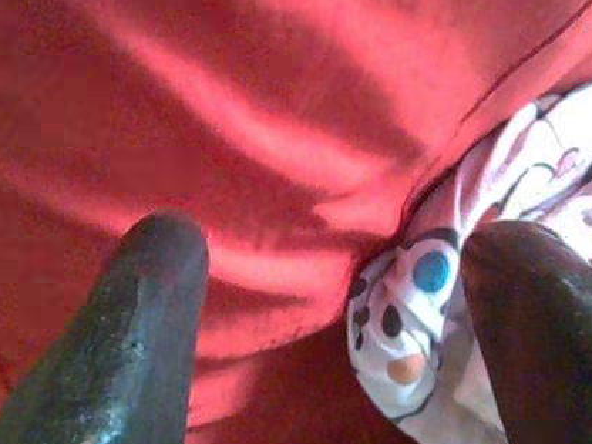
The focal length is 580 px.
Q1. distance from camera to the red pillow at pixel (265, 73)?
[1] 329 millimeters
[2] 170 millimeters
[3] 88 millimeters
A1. 2

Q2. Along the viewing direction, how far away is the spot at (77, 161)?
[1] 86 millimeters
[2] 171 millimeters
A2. 2

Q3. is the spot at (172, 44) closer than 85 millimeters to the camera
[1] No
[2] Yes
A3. 1

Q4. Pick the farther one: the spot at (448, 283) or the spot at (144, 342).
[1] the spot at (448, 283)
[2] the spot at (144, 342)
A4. 1

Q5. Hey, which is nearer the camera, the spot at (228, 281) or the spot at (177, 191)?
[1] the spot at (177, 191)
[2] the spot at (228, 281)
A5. 1

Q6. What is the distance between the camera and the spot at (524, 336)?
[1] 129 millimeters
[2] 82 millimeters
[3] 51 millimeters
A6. 2

